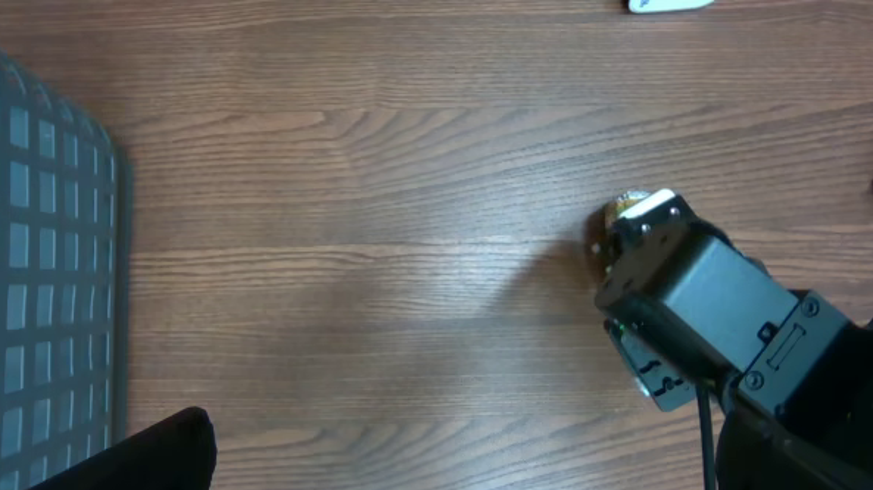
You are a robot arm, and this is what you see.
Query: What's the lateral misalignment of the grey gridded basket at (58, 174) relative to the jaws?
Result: From here, 27.6 cm left.
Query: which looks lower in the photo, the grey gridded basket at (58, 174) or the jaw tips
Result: The jaw tips are lower in the photo.
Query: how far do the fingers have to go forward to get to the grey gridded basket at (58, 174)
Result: 25.1 cm or so.
